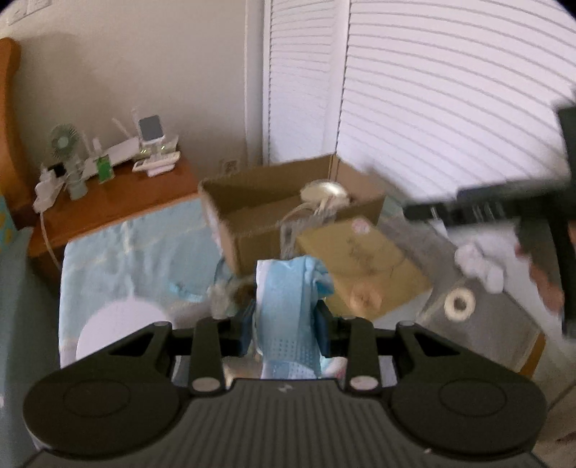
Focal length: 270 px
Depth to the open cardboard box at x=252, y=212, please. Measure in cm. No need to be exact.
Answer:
The depth is 41 cm.
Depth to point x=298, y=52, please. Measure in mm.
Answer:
Roughly 612 mm.
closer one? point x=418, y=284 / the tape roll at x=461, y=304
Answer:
Looks like point x=418, y=284.
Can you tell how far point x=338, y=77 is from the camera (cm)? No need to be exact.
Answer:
That's 48 cm.
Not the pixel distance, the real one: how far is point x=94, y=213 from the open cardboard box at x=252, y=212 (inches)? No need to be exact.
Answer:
Straight line: 16 in.
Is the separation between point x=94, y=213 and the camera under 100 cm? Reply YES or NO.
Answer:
YES
